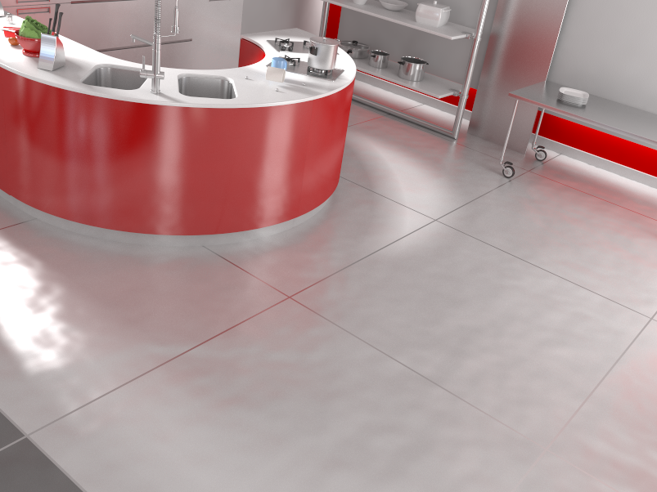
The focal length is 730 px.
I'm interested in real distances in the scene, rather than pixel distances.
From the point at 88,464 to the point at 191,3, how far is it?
4.56 meters

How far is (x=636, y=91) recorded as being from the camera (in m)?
5.68

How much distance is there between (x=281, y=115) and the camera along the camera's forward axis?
13.2 ft

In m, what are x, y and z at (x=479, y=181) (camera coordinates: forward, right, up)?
(5.69, 1.19, 0.51)

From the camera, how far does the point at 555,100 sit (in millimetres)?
5556

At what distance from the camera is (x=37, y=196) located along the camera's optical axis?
412cm

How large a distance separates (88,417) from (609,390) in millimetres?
2419

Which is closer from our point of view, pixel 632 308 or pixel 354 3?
pixel 632 308

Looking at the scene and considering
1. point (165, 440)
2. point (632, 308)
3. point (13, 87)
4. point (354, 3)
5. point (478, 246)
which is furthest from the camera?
point (354, 3)

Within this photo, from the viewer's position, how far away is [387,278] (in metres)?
4.21

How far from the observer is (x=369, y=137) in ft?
20.4

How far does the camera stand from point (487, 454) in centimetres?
307

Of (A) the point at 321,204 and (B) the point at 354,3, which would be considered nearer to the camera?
(A) the point at 321,204

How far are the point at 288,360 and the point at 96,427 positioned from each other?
91 cm

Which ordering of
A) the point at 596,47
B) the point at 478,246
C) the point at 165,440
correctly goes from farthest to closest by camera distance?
the point at 596,47, the point at 478,246, the point at 165,440

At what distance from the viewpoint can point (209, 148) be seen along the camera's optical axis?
391 centimetres

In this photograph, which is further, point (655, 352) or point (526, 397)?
point (655, 352)

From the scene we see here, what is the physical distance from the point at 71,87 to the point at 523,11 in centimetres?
390

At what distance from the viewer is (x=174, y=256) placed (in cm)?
410

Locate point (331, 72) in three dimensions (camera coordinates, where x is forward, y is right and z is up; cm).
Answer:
(460, 2, 111)

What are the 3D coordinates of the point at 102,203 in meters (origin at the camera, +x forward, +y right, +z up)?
(4.01, -1.24, 0.23)

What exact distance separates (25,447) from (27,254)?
1.43m

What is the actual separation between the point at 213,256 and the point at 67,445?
5.12 ft
